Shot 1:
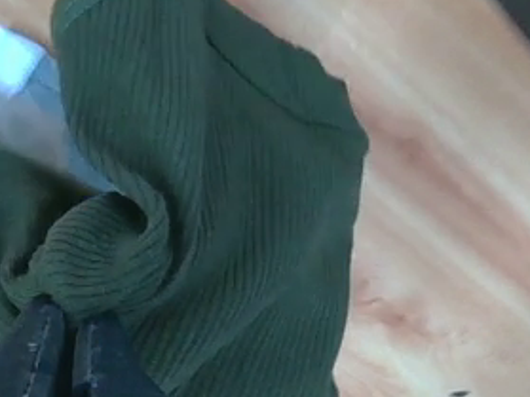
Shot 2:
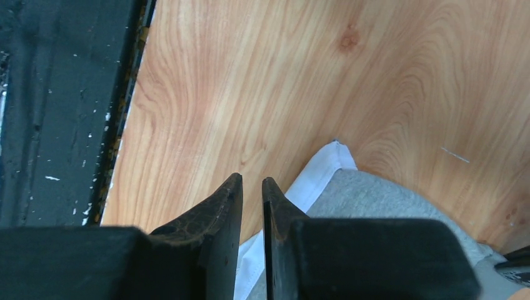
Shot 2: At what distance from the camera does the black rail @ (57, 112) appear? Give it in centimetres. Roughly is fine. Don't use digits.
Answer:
Seventeen centimetres.
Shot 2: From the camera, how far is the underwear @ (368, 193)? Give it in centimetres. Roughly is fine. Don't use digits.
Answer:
Seventeen centimetres.
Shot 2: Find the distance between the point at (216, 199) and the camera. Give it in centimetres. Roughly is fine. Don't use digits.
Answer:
Eleven centimetres.
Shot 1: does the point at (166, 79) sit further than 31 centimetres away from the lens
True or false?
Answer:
False.
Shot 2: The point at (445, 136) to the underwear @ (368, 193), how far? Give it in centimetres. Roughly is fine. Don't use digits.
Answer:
Seven centimetres.
